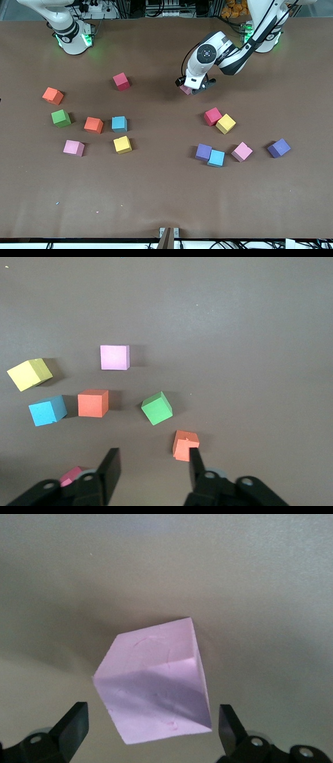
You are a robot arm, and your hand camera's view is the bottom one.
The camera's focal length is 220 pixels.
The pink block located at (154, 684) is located 0.051 m from the end effector's fingertips.
